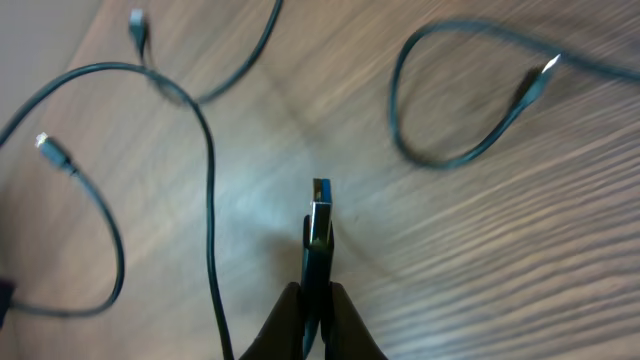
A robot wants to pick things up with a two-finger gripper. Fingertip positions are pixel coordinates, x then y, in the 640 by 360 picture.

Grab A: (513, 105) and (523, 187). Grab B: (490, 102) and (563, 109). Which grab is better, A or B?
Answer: B

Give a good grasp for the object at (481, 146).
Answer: [[498, 99], [540, 126]]

